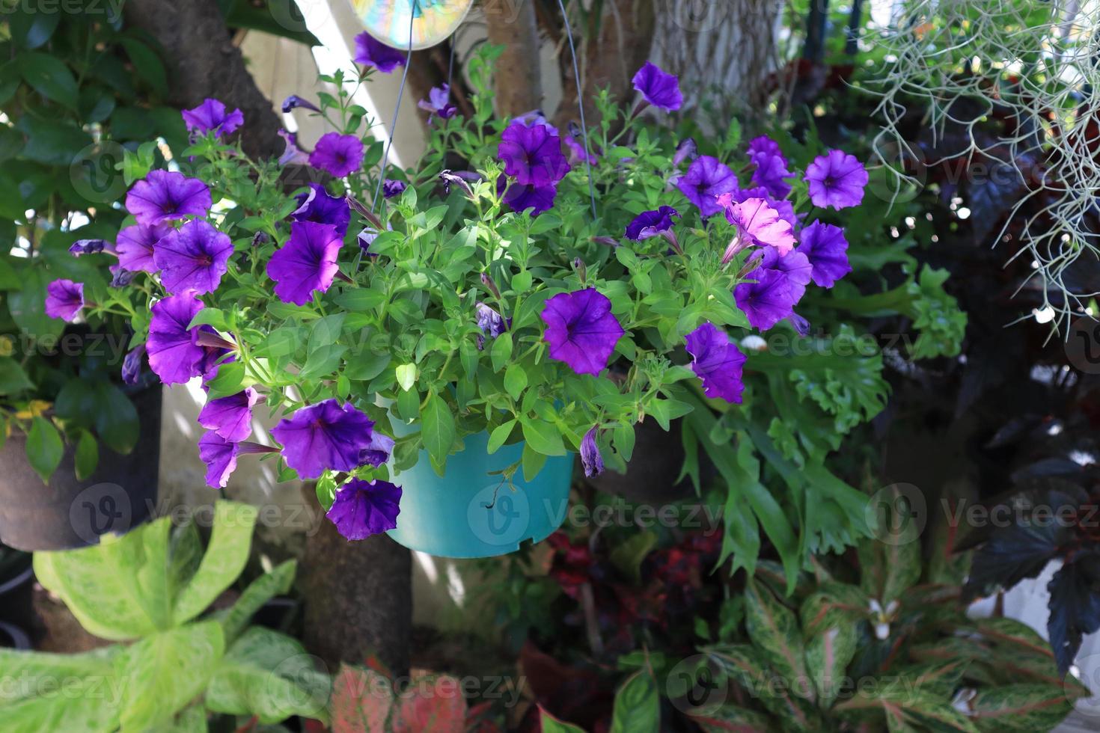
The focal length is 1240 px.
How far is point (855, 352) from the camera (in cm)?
132.4
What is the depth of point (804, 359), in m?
1.309
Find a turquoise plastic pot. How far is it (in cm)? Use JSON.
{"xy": [480, 503], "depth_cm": 99.4}
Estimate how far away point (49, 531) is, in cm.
133.9
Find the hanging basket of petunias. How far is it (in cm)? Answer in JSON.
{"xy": [462, 301], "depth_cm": 94.1}
